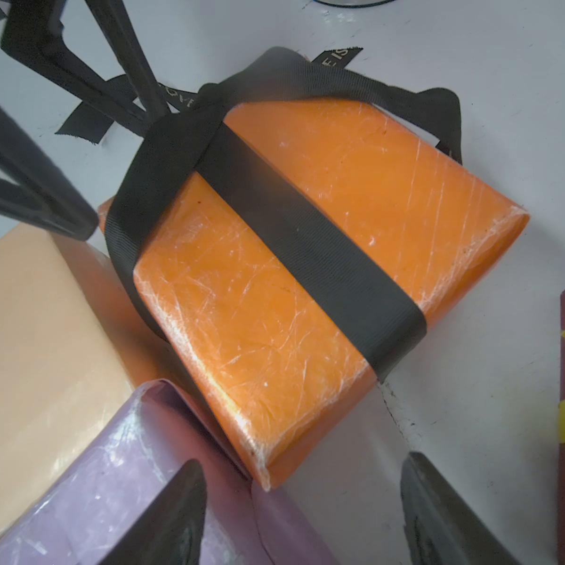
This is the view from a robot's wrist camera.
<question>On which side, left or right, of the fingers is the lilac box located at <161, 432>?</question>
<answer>left</answer>
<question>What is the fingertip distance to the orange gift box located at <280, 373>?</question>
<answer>1.1 in</answer>
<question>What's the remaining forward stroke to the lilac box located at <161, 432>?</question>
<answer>0.8 in</answer>
